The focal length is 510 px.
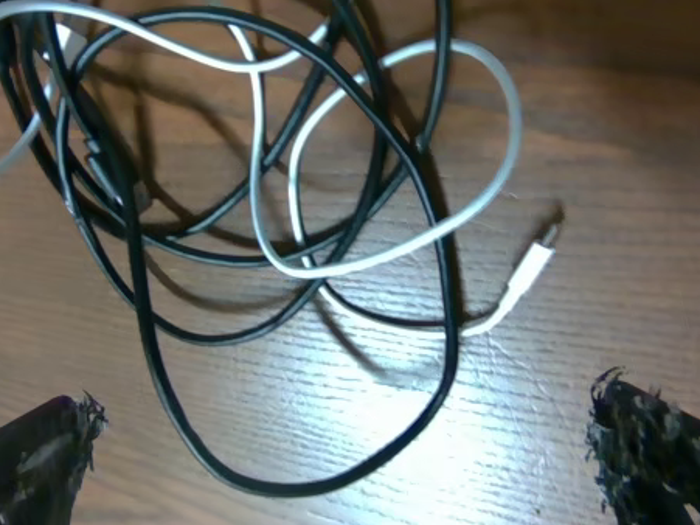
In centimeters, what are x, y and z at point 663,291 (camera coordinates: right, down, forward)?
(9.5, 0.9, 15.7)

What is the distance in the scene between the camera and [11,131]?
21.3 cm

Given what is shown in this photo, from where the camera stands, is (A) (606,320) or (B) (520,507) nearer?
(A) (606,320)

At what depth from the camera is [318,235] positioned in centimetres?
18.4

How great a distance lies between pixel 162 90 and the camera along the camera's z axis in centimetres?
18.7

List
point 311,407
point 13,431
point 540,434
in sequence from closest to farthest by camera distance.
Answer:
point 13,431
point 540,434
point 311,407

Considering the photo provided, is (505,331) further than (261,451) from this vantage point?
No

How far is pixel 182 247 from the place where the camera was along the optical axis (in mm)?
189

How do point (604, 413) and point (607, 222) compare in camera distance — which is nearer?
point (604, 413)

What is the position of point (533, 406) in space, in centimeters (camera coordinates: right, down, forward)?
(6.4, 5.0, 17.8)

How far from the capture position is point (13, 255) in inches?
9.11

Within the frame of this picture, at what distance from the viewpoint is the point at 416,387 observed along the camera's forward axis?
0.620 feet

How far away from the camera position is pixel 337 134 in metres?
0.17

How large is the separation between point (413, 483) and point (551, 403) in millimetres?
64

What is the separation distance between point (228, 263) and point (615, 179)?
0.13 m

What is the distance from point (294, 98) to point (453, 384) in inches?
4.59

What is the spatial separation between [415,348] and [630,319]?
0.230 ft

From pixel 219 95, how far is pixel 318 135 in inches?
1.61

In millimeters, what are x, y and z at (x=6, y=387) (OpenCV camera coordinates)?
(-182, 66, 257)

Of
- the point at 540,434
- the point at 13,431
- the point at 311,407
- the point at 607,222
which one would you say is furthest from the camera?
the point at 311,407

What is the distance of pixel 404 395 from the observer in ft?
0.63

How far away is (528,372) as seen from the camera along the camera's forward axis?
176 millimetres

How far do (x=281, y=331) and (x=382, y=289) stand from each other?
0.05m
